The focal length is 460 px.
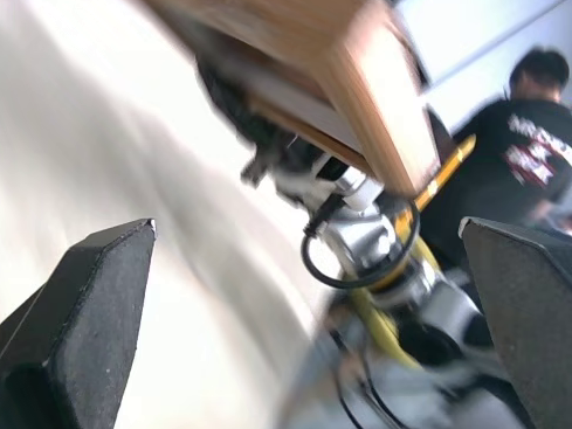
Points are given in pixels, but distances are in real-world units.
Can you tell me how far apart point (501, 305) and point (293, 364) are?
12.57 inches

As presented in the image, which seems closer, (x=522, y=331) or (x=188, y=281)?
(x=522, y=331)

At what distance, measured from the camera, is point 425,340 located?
0.421 metres

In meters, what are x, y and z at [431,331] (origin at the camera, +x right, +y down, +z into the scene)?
(0.129, 0.105, 0.415)

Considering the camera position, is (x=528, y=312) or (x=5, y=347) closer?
(x=5, y=347)

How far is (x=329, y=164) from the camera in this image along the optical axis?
0.301 m

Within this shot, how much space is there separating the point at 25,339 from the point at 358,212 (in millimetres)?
297

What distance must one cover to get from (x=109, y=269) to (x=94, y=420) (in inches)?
0.93

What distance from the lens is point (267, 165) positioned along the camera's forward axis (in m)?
0.321

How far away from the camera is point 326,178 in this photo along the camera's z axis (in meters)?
0.304

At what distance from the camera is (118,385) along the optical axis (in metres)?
0.080

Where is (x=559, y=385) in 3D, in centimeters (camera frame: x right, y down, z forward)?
(4.2, 2.6, 7.1)

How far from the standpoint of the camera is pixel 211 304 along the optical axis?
0.338 metres

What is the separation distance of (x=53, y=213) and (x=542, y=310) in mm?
258

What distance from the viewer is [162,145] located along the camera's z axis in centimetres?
40.6

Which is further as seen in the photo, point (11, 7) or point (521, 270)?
point (11, 7)

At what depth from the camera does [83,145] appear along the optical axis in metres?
0.320

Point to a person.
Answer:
[518, 152]
